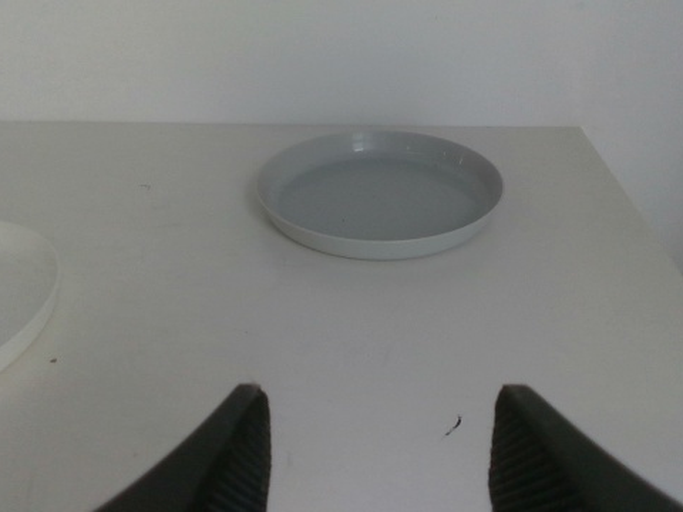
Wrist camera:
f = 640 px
(1) Depth of the surface at (377, 400) from the viewer?
Solution: ~31.9 cm
(2) Looking from the camera, how much further away is the surface at (212, 32) than the surface at (456, 489)?
Solution: ~31.5 cm
(3) From where the camera stands, is the surface at (74, 155) or the surface at (262, 347) closer?
Solution: the surface at (262, 347)
(4) What is the distance between the camera and the surface at (545, 349)?
Solution: ~35.1 cm
(5) Give me the depth of the surface at (407, 371).
Solution: ~33.6 cm
